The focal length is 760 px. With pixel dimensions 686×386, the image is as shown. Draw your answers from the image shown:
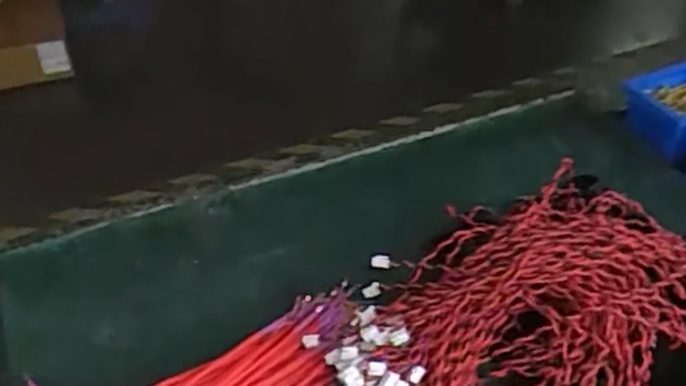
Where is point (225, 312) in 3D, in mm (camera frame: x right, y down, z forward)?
(-116, 117, 751)

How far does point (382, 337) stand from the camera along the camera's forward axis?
2.059 ft

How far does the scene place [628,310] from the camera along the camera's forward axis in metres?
0.598

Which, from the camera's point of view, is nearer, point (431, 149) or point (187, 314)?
point (187, 314)

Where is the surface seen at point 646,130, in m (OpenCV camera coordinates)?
(0.397, -0.082, 0.985)

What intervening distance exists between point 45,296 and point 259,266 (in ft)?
0.706

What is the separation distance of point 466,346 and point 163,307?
1.044 feet

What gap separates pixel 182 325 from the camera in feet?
2.447

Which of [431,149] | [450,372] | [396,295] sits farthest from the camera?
[431,149]

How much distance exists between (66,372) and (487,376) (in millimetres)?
402

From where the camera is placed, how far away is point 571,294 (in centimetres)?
62.1

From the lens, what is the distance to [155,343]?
2.396 ft

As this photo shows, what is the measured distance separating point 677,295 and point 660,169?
1.134 feet

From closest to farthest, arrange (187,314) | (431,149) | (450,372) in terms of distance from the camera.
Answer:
(450,372)
(187,314)
(431,149)

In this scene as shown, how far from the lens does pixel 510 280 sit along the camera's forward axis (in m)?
0.619

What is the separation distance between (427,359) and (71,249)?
42.2 centimetres

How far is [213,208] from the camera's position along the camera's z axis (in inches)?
34.86

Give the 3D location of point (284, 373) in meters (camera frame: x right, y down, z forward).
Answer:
(-0.051, 0.155, 0.651)

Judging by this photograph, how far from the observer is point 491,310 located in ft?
2.006

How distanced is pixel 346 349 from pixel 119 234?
0.337m

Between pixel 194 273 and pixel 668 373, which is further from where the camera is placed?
pixel 194 273

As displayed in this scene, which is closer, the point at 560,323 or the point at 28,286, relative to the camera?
the point at 560,323

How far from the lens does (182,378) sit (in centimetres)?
64.6
